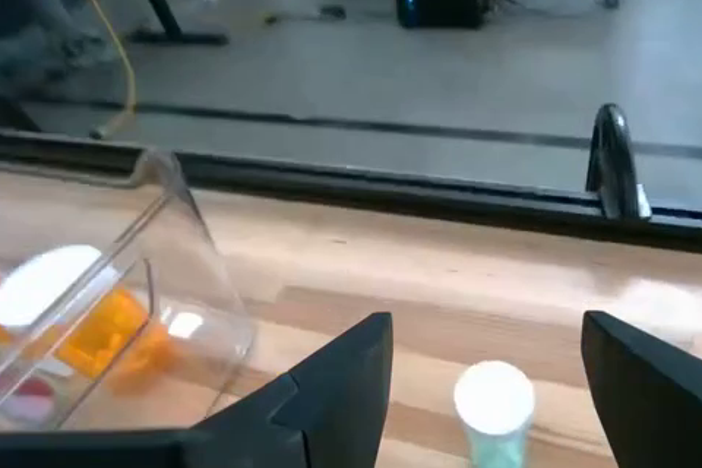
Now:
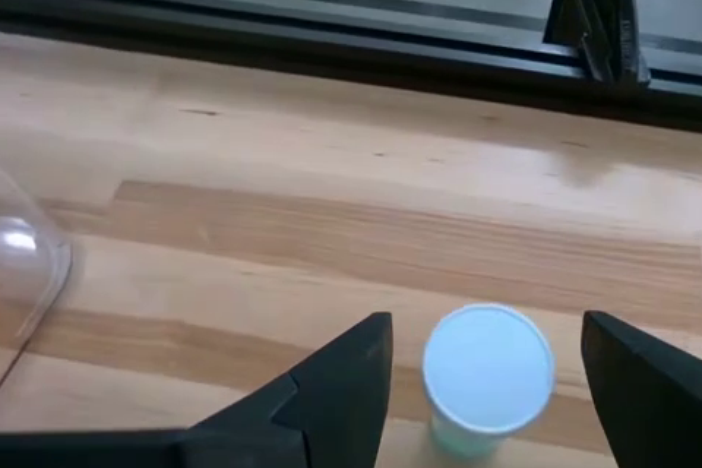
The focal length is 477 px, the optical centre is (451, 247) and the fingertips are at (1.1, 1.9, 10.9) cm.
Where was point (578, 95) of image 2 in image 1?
[601, 227]
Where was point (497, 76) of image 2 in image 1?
[536, 215]
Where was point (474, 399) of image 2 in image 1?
[488, 413]
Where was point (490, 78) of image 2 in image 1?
[532, 216]
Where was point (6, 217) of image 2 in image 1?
[219, 306]
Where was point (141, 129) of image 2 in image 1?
[296, 252]
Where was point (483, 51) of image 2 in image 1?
[527, 198]
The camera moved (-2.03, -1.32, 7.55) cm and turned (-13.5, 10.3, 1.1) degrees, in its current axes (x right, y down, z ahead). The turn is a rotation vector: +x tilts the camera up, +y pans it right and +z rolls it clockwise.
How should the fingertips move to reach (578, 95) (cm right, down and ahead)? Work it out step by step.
Same point in image 1: (601, 227)
Lens distortion: small
With the camera's turn undone = (601, 227) rotated by (13.5, -10.3, -1.1) degrees = (513, 112)
Disparity in x = 513 - 578 = -65 px
Pixels from centre = 513 - 451 = 62 px
Depth = (focal length * move right - pixels from centre * move ahead) / disparity = (477 * (-2.03) - 62 * 7.55) / (-65) = (-968.31 - 468.1) / (-65) = -1436.41 / (-65) = 22.1 cm
Right of the camera = (x - centre x) * depth / focal length = (578 - 451) * 22.1 / 477 = 5.9 cm
Down from the camera = (y - centre y) * depth / focal length = (95 - 247) * 22.1 / 477 = -7.0 cm
From the fingertips = (right, down, depth) - fingertips = (5.9, -7.0, 22.1) - (1.1, 1.9, 10.9) = (4.8, -8.9, 11.2) cm
Would closing now pinch that exact spot? no
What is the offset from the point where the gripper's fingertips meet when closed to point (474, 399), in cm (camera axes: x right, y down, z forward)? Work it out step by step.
Same point in image 1: (488, 413)
Lens distortion: small
With the camera's turn undone = (488, 413) rotated by (13.5, -10.3, -1.1) degrees = (404, 295)
Disparity in y = 295 - 399 = -104 px
Pixels from centre = 295 - 247 = 48 px
Depth = (focal length * move down - pixels from centre * move ahead) / disparity = (477 * (-1.32) - 48 * 7.55) / (-104) = (-629.64 - 362.4) / (-104) = -992.04 / (-104) = 9.5 cm
Right of the camera = (x - centre x) * depth / focal length = (474 - 451) * 9.5 / 477 = 0.5 cm
Down from the camera = (y - centre y) * depth / focal length = (399 - 247) * 9.5 / 477 = 3.0 cm
From the fingertips = (right, down, depth) - fingertips = (0.5, 3.0, 9.5) - (1.1, 1.9, 10.9) = (-0.6, 1.1, -1.4) cm
Would closing now pinch that exact spot? yes
